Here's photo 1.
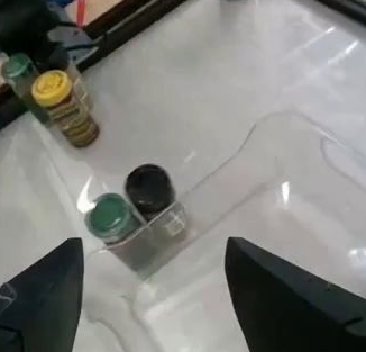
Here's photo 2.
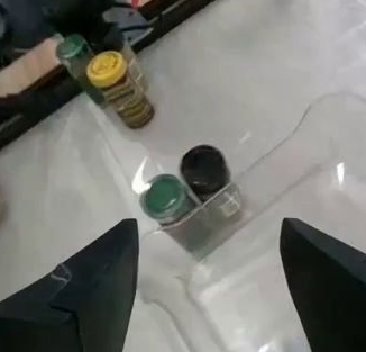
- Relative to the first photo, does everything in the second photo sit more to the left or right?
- Right.
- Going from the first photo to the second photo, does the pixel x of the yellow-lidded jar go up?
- Yes.
